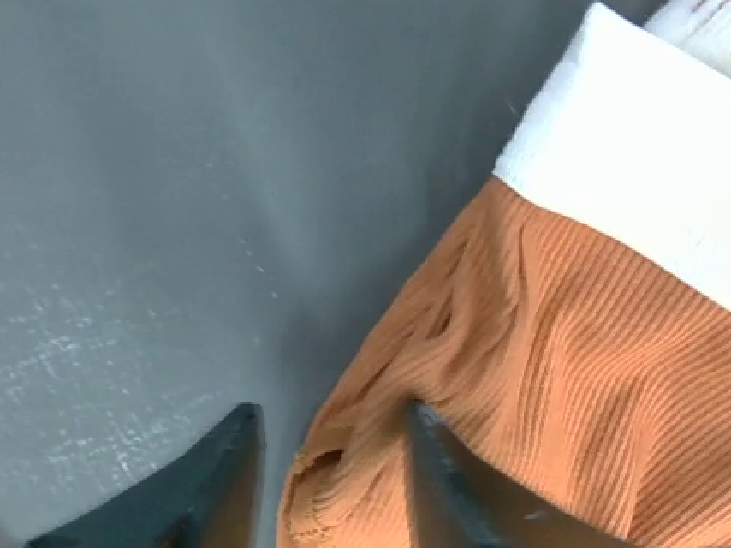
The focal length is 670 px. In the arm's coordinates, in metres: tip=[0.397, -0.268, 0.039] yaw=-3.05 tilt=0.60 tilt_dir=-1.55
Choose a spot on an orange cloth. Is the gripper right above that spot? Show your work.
Orange cloth: at (624, 396)
Going straight down, the gripper lands at: (329, 404)
Error right in the image ≈ 0.069 m
Error up in the image ≈ 0.003 m
Image right, in the arm's axes = (cos(yaw), sin(yaw)) = (cos(-3.05), sin(-3.05)) = (-0.996, -0.091)
Image up, in the arm's axes = (-sin(yaw), cos(yaw)) = (0.091, -0.996)
Move = error right × image right + error up × image up = 0.069 × (-0.996, -0.091) + 0.003 × (0.091, -0.996) = (-0.068, -0.009) m
New position = tip + move = (0.397, -0.268) + (-0.068, -0.009) = (0.329, -0.277) m
Length of the move = √((-0.068)² + (-0.009)²) = 0.069 m
Lined up (within 0.02 m)? 0.069 ≥ 0.02, so no
